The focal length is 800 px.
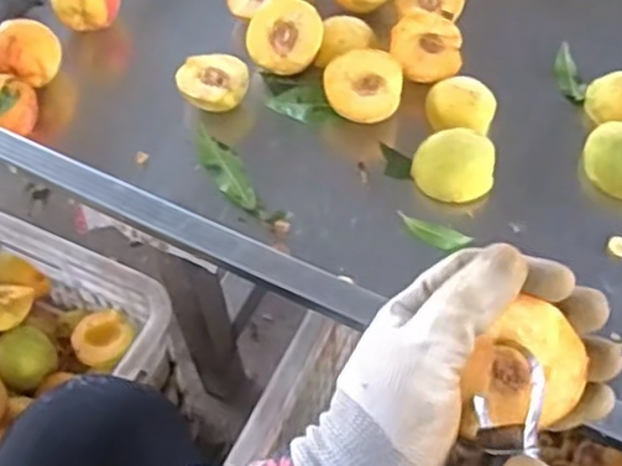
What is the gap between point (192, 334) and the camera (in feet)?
2.589

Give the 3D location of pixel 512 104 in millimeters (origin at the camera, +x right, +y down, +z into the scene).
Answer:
(161, -103, 641)

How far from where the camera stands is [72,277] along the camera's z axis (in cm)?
74.0

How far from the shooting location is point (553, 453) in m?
0.846

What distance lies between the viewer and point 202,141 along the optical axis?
62.6 cm

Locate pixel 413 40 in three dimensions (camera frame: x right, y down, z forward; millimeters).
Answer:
(83, -156, 642)

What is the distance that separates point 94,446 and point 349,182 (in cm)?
26.5

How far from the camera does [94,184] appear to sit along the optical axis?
0.552 metres

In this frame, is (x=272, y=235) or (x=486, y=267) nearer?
(x=486, y=267)

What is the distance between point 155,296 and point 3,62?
234 mm

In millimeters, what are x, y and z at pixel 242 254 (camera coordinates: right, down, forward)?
(-44, 13, 509)

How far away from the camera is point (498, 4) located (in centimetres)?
70.8

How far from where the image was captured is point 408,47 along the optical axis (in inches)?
25.24

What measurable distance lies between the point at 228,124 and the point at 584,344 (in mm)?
398

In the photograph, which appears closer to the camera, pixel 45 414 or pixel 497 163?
pixel 45 414

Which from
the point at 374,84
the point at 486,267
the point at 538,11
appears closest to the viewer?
the point at 486,267

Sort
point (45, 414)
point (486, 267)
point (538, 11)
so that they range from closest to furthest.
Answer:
point (486, 267) → point (45, 414) → point (538, 11)

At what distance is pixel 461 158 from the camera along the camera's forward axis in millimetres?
584

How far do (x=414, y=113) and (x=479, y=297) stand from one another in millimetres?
355

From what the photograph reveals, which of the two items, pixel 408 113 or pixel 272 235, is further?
pixel 408 113

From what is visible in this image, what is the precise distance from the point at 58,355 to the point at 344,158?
13.02 inches

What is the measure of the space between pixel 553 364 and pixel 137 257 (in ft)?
2.595

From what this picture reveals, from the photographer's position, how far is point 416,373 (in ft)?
1.020
